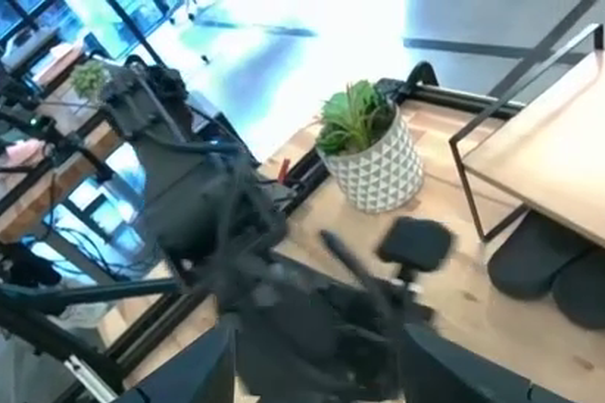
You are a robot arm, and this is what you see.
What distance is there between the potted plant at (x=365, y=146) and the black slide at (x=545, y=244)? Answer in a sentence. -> The potted plant at (x=365, y=146) and the black slide at (x=545, y=244) are 266 mm apart.
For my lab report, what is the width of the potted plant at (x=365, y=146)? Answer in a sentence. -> The breadth of the potted plant at (x=365, y=146) is about 124 mm.
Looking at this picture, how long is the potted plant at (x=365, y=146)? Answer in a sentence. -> The length of the potted plant at (x=365, y=146) is about 196 mm.
